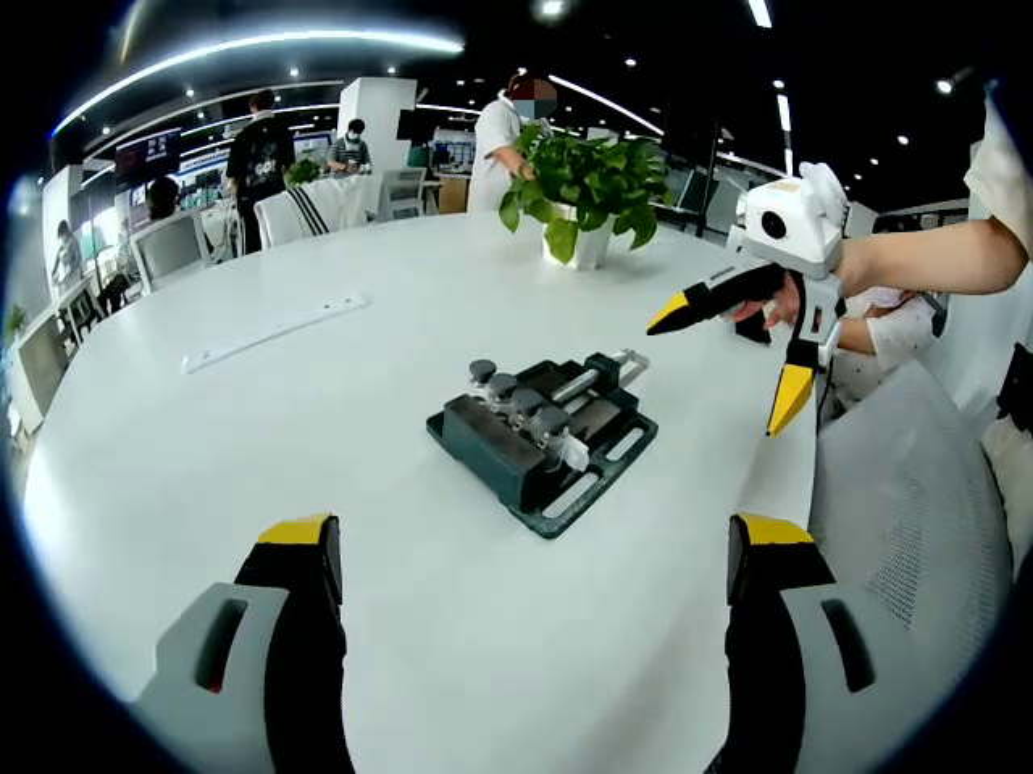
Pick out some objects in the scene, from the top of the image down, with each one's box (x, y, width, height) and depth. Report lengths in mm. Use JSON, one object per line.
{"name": "green potted plant", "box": [499, 124, 168, 145], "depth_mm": 565}
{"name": "green potted plant", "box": [287, 156, 34, 29], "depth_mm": 2041}
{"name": "white chair", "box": [381, 168, 45, 53], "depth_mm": 2596}
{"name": "dark gray knob", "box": [470, 360, 27, 25], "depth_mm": 238}
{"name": "dark gray knob", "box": [487, 372, 31, 28], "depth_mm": 227}
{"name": "dark gray knob", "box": [512, 389, 32, 29], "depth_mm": 218}
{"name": "dark gray knob", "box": [533, 405, 37, 30], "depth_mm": 213}

